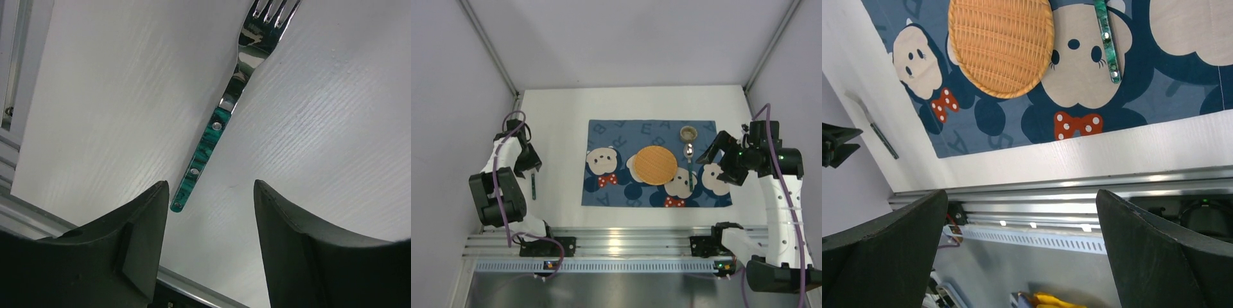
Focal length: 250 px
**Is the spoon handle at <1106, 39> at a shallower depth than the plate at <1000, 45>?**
yes

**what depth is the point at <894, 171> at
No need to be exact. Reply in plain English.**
Seen from the camera, the point at <894, 171> lies at a depth of 756 mm.

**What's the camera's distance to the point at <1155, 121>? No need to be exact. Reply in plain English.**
From where the picture was taken, the point at <1155, 121> is about 310 mm away.

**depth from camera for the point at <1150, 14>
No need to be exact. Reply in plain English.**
The range from the camera to the point at <1150, 14> is 265 mm.

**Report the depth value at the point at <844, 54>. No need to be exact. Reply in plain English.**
The point at <844, 54> lies at roughly 611 mm from the camera.

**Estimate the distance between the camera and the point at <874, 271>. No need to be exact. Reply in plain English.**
In this image, the depth of the point at <874, 271> is roughly 77 mm.

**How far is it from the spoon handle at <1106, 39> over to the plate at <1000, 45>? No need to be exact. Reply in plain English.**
The segment joining the spoon handle at <1106, 39> and the plate at <1000, 45> has a length of 155 mm.

